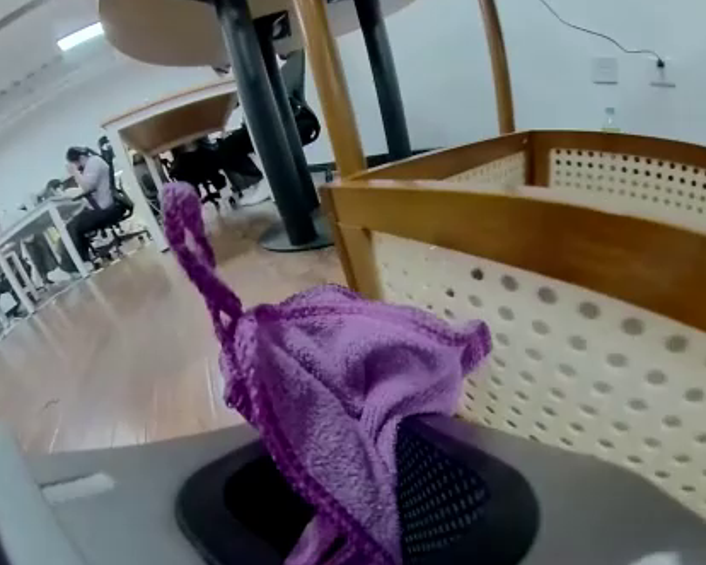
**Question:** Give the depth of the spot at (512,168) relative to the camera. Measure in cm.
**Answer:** 24.2 cm

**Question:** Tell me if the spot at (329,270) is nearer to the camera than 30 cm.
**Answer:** No

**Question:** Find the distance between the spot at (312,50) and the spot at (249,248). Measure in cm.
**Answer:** 79.1 cm

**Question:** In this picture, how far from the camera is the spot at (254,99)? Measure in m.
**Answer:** 0.511 m

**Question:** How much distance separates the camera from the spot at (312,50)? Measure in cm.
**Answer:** 12.9 cm

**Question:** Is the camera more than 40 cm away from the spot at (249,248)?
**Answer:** Yes

